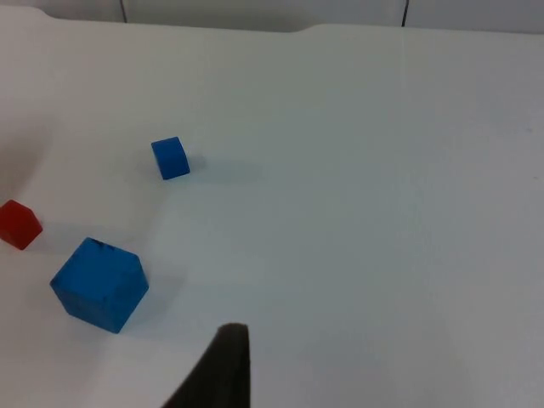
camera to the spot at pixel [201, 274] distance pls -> About 0.459 meters.
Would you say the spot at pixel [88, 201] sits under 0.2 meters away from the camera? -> no
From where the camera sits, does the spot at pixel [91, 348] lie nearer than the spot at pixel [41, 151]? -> yes
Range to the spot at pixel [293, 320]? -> About 0.428 meters.
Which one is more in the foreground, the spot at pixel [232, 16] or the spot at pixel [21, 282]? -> The spot at pixel [21, 282], it seems.
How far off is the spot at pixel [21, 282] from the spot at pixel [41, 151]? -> 0.169 meters or so.
